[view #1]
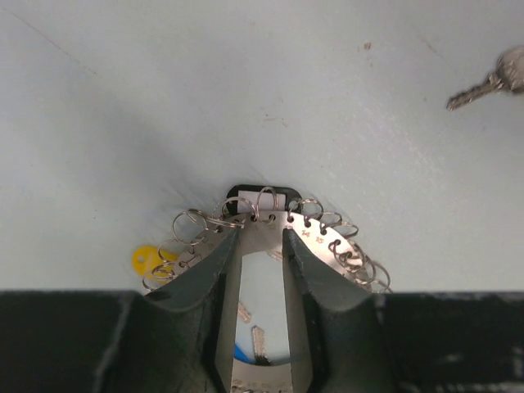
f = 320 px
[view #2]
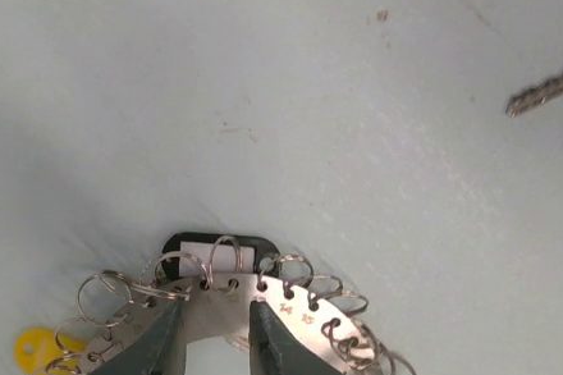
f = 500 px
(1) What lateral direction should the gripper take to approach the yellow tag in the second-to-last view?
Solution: Left
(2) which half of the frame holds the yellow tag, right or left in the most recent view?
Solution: Left
